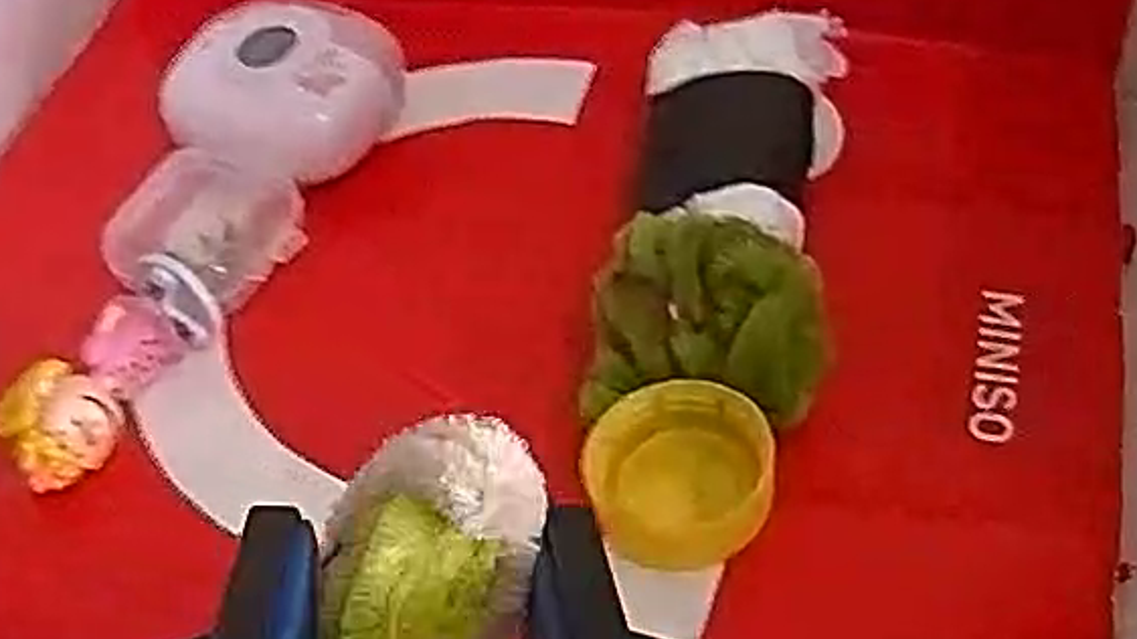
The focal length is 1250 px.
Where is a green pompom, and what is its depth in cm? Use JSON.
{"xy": [694, 294], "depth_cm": 20.2}
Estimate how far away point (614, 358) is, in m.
0.210
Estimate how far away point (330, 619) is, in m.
0.108
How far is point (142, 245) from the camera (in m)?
0.245
